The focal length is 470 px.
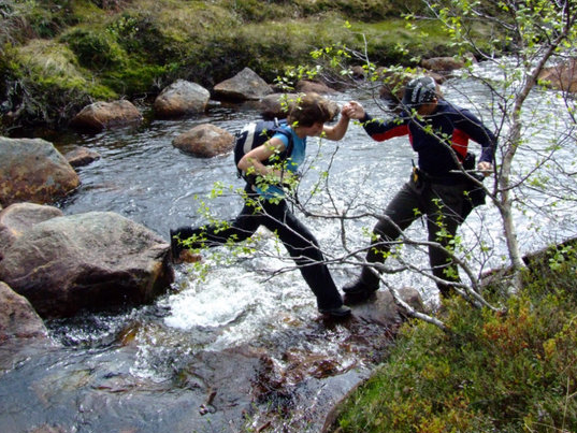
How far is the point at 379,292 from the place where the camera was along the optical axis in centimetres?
571

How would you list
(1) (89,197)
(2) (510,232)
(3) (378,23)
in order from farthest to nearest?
(3) (378,23), (1) (89,197), (2) (510,232)

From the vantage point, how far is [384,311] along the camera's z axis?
17.8 feet

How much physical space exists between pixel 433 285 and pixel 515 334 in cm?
324

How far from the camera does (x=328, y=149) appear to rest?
11036mm

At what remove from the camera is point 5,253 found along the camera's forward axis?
230 inches

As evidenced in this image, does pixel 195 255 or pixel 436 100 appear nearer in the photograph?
pixel 436 100

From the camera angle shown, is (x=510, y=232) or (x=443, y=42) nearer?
(x=510, y=232)

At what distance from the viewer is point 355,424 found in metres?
3.06

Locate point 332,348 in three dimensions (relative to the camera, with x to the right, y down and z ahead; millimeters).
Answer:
(458, 1375, 4938)

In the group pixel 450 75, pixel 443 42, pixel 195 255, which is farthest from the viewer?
pixel 443 42

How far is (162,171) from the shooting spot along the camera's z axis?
10.1m

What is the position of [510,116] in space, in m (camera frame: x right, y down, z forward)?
(1.91, -0.86, 4.01)

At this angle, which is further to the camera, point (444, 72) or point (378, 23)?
point (378, 23)

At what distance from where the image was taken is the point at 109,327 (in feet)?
17.1

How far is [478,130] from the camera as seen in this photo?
4.52 metres

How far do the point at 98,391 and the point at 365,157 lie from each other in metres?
7.93

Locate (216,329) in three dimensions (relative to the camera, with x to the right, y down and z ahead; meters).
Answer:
(-0.81, 1.26, 5.27)

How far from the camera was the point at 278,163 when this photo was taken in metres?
4.27

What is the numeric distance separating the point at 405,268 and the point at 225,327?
2457 millimetres

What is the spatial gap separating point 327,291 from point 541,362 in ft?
8.77

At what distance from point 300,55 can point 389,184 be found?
11.7 m

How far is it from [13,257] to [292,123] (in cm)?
373
